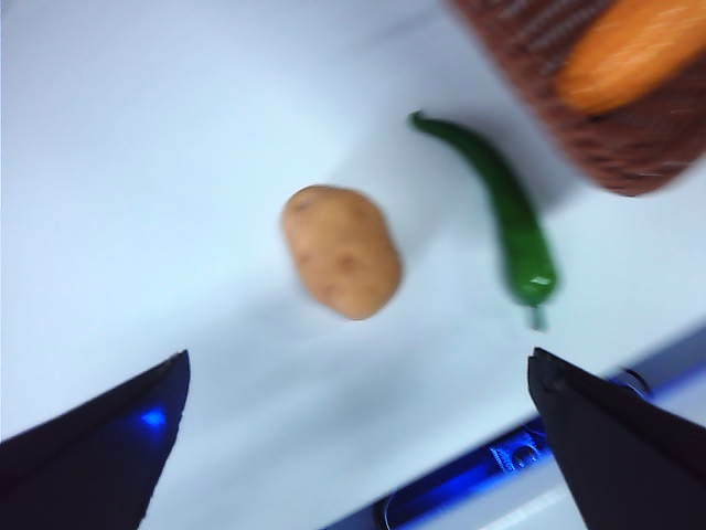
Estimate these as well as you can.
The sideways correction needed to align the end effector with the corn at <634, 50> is fourteen centimetres to the right.
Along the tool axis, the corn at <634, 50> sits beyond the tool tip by sixteen centimetres.
